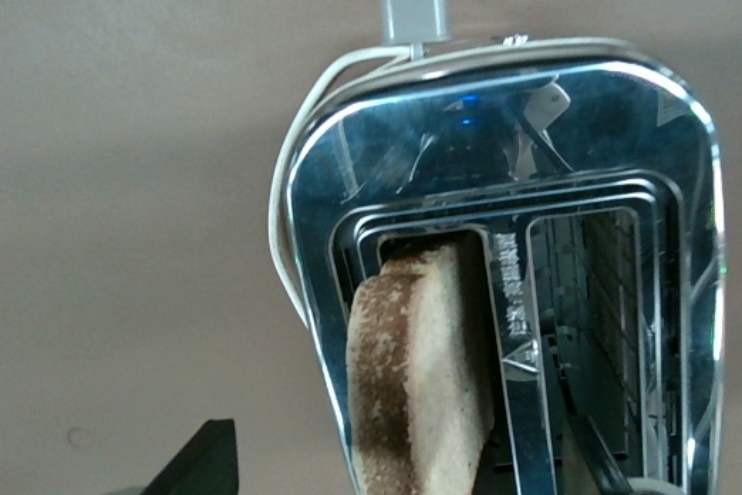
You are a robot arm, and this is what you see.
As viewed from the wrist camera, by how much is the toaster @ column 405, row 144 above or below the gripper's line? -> Around 8.5 centimetres up, I think.
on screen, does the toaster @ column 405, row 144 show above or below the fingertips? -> The toaster @ column 405, row 144 appears above the fingertips in the image.
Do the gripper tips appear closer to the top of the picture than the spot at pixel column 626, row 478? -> Yes.
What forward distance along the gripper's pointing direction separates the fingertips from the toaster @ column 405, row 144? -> Roughly 2.4 centimetres.
